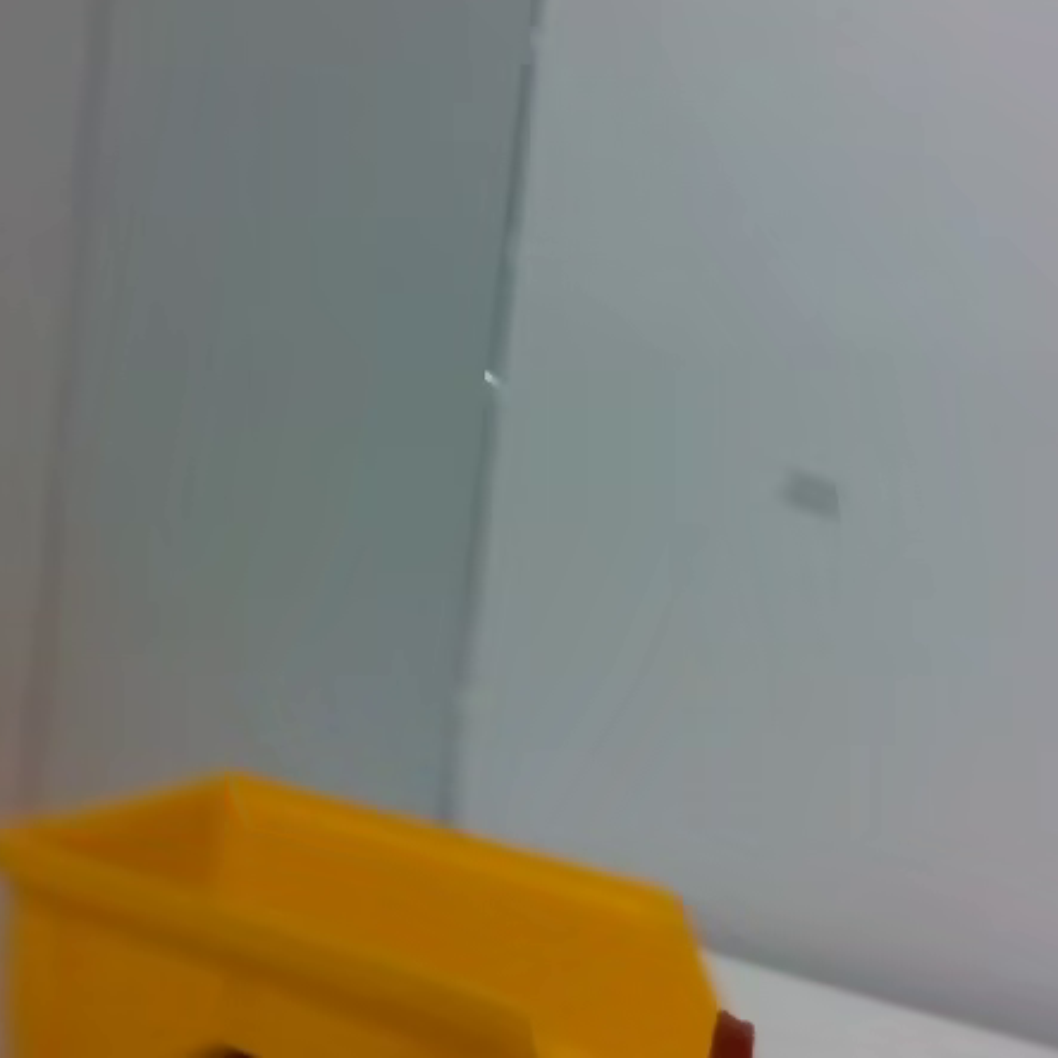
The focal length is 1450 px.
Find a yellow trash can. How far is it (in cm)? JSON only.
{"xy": [268, 961], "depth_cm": 40.9}
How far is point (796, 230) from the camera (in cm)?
84.2
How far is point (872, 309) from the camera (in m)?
0.824
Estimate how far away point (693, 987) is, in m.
0.478
